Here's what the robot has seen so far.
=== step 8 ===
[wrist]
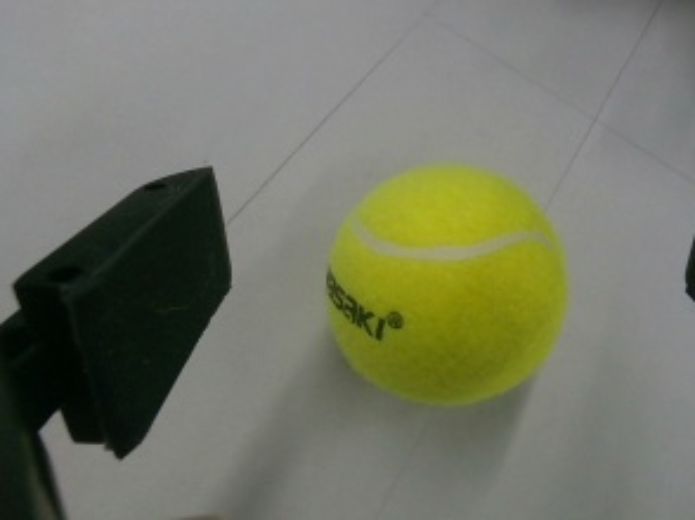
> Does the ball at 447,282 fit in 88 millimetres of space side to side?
yes
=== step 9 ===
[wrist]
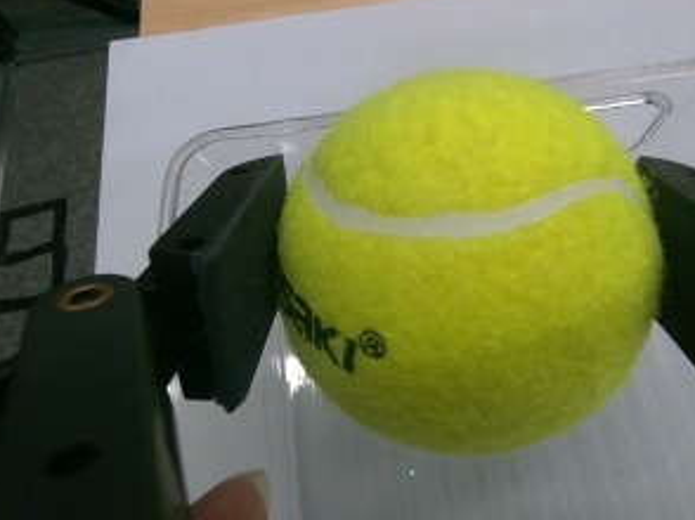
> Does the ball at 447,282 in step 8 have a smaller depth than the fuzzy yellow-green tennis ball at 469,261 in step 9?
no
